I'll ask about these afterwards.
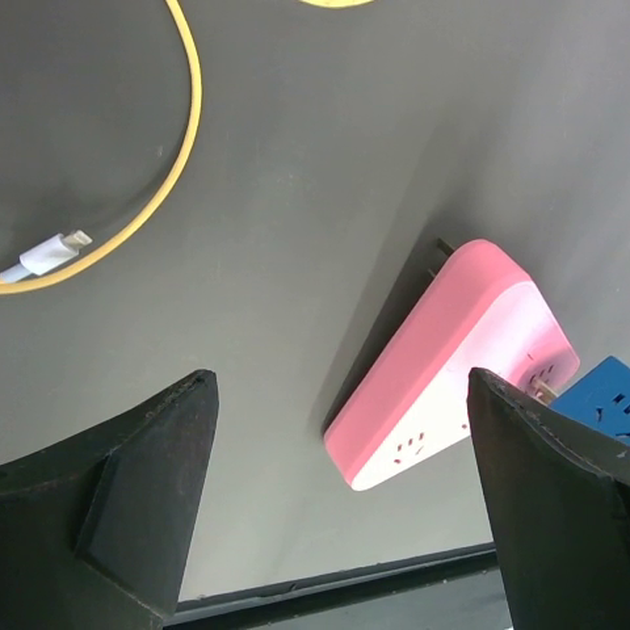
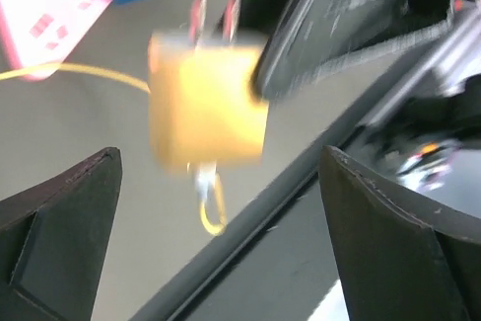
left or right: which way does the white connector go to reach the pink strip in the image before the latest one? Right.
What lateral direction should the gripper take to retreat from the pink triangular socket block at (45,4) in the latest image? Right.
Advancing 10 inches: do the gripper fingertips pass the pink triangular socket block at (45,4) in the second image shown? Yes.
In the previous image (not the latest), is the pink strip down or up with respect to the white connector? Down.
